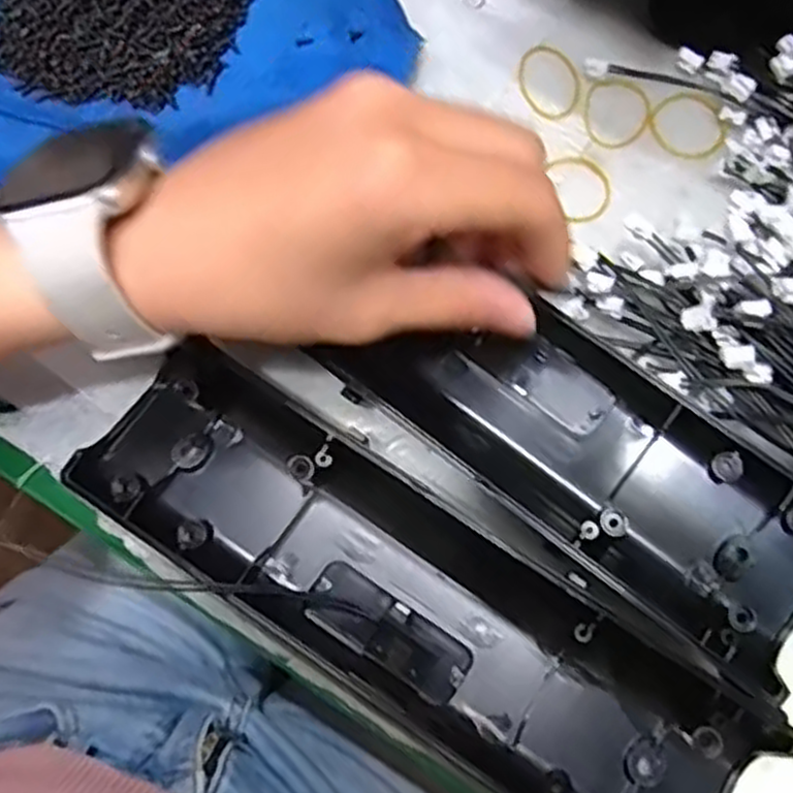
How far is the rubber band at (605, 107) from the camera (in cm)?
32.1
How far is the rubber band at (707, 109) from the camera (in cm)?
32.1
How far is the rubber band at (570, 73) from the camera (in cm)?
32.6
